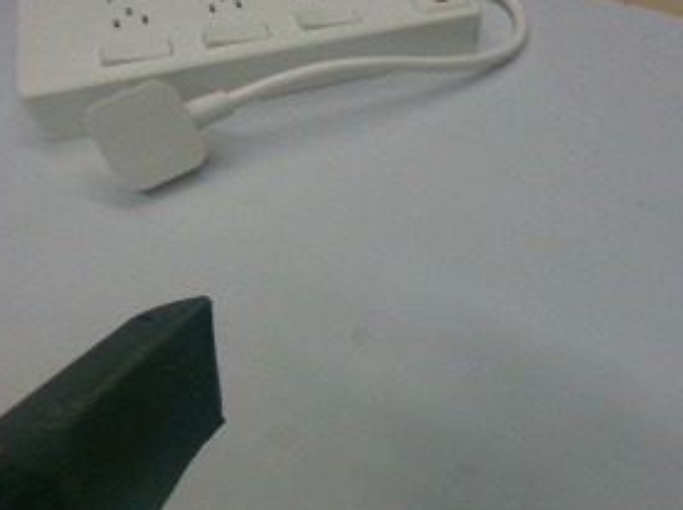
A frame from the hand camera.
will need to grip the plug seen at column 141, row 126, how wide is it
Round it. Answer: 4 cm
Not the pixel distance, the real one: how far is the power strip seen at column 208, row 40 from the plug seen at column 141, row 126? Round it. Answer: 6 cm
